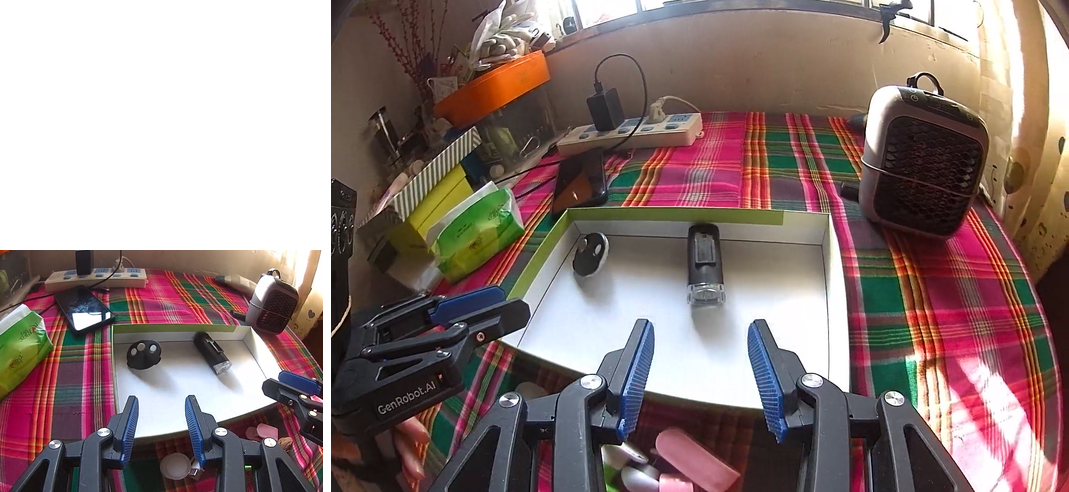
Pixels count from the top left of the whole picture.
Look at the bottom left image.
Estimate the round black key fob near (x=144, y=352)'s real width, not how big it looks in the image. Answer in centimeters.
around 4.3 cm

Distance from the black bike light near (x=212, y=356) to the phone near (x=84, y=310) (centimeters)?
around 22.6 cm

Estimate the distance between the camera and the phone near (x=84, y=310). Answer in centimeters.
around 26.3 cm

